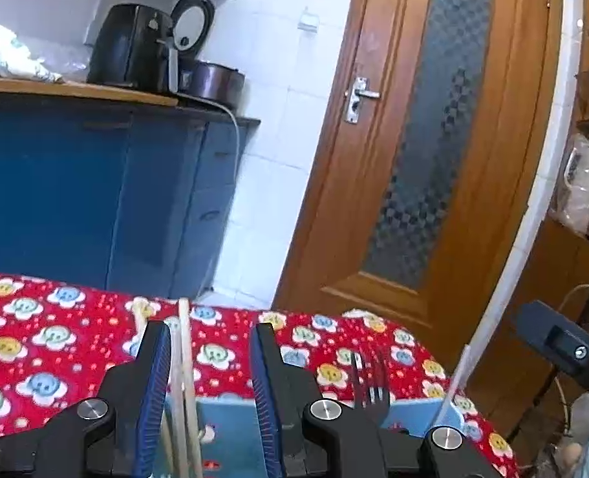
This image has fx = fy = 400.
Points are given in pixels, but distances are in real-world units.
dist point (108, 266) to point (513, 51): 1.6 m
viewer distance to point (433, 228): 1.5 m
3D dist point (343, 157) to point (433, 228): 0.4 m
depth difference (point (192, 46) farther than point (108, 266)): 0.5 m
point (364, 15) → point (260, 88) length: 0.5 m
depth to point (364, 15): 1.3 m
